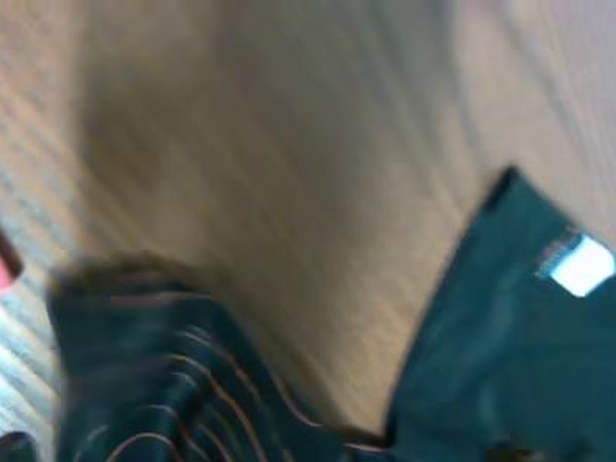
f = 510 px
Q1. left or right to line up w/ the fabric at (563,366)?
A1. The answer is right.

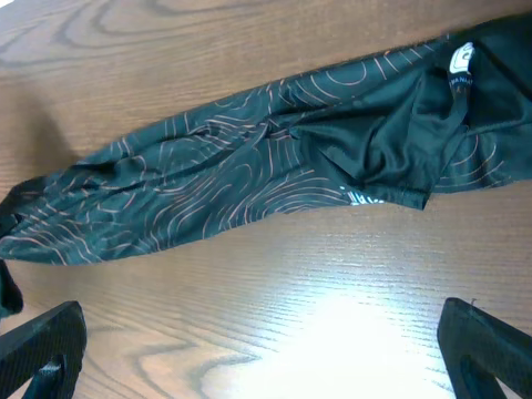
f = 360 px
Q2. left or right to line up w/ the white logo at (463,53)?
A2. The answer is right.

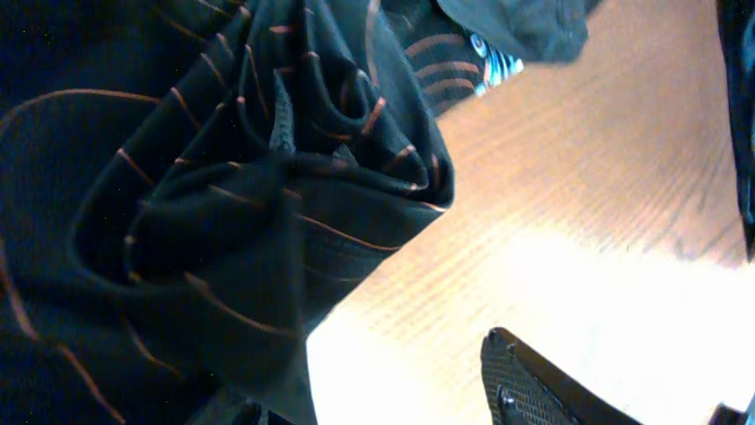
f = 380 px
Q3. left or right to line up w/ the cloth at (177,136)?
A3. The answer is left.

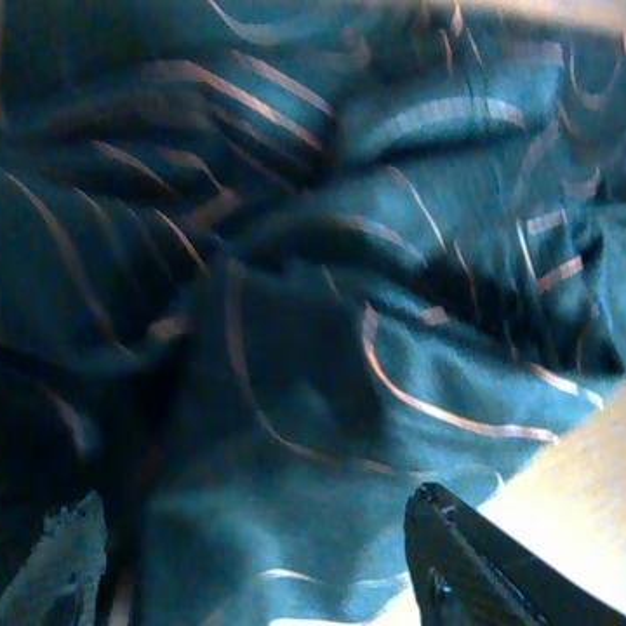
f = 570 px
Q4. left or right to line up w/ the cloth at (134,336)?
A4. The answer is left.

